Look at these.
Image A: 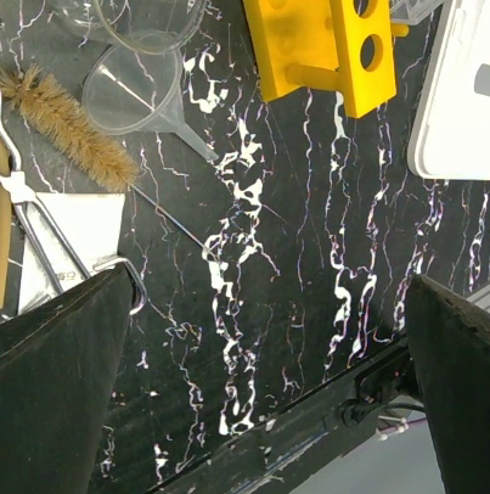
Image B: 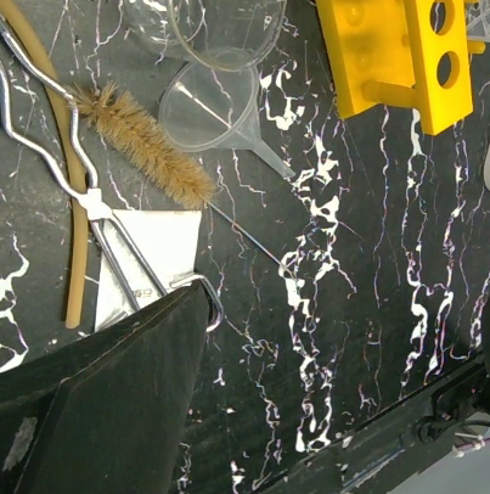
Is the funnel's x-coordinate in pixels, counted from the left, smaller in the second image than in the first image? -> no
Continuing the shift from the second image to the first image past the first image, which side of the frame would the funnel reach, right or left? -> left
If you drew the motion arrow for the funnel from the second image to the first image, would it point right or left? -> left
